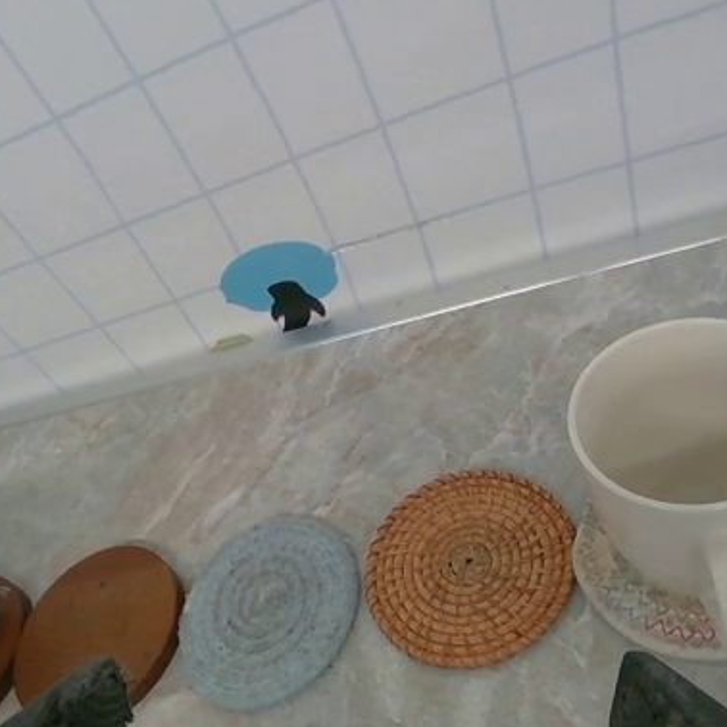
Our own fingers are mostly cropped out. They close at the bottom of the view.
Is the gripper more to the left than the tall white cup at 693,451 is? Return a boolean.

true

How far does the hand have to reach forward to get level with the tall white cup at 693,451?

8.6 in more.

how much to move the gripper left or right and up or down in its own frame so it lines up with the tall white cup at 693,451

The gripper should go 5.6 in to the right and 3.2 in down.

